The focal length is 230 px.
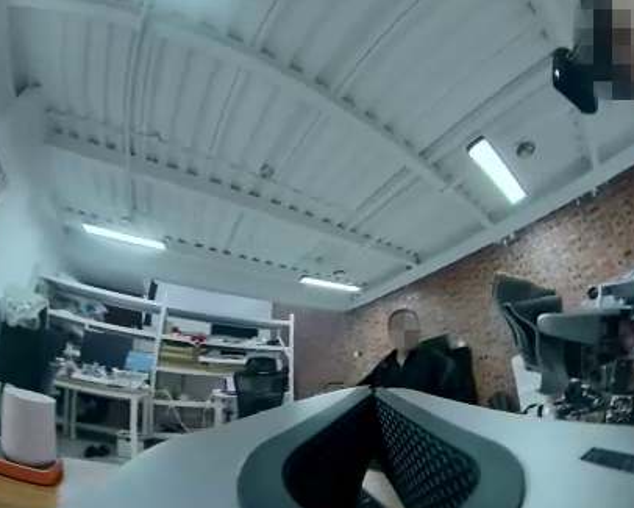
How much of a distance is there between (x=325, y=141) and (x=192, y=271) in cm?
293.4

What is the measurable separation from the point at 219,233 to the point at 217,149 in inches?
56.83

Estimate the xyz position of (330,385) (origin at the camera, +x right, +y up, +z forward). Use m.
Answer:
(0.189, -2.895, 4.809)

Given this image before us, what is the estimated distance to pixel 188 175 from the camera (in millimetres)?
2405

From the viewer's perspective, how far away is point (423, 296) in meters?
3.555

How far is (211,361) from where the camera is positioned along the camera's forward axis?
287.9cm

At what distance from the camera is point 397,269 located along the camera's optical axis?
14.139 feet

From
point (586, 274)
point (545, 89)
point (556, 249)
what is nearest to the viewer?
point (545, 89)

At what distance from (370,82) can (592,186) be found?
295.3 cm

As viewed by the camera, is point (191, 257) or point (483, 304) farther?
point (191, 257)

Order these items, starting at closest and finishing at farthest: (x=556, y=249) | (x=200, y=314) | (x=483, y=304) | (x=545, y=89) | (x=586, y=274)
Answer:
(x=545, y=89)
(x=586, y=274)
(x=556, y=249)
(x=483, y=304)
(x=200, y=314)

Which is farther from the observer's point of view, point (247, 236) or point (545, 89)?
point (247, 236)

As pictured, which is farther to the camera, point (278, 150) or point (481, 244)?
point (481, 244)

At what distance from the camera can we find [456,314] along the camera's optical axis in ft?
9.641

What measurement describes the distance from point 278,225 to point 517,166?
3099 mm

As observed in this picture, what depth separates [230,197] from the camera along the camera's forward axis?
258.4 centimetres

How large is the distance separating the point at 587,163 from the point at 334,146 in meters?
3.205

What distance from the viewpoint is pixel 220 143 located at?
2.128 metres

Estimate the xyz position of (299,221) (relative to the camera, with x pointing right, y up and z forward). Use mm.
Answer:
(-224, 401, 2945)

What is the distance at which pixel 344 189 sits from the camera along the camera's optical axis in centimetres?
265.6

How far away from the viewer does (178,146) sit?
2.126m

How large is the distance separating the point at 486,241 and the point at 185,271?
180.85 inches

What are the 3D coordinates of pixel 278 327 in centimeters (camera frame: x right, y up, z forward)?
(-63.2, -115.1, 371.5)
